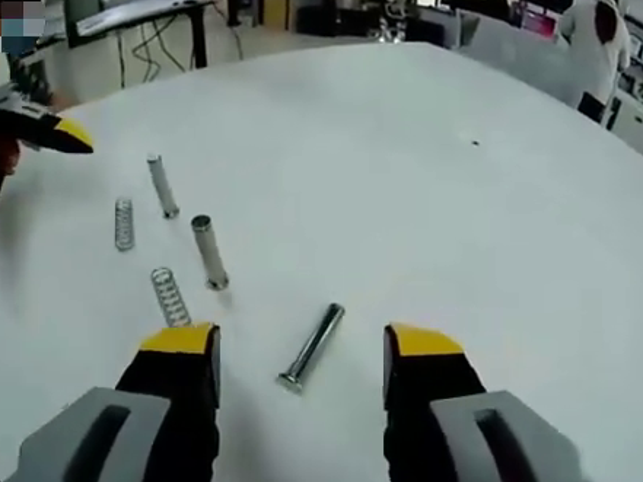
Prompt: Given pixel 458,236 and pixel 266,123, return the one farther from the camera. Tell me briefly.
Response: I think pixel 266,123.

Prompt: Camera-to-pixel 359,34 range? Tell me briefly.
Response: Around 3.803 m.

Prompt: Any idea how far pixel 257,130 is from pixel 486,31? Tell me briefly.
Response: About 1.027 m apart.

